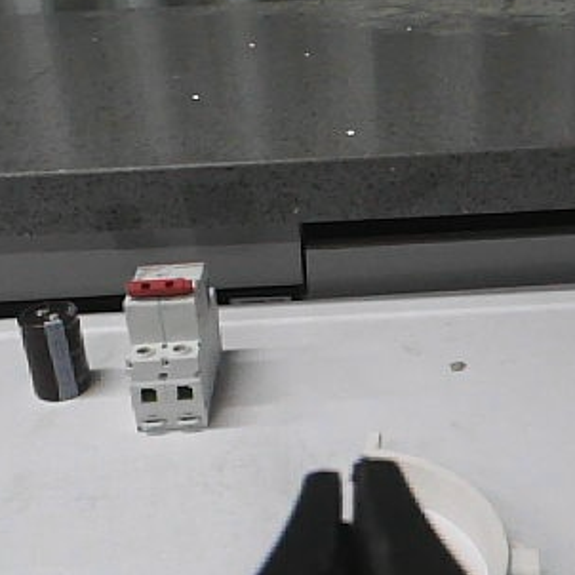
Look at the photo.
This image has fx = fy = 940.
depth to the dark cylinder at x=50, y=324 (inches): 18.6
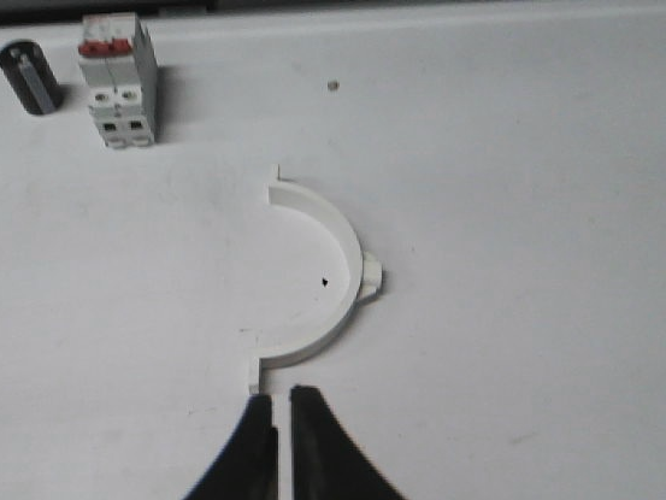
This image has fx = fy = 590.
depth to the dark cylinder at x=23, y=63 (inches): 15.3
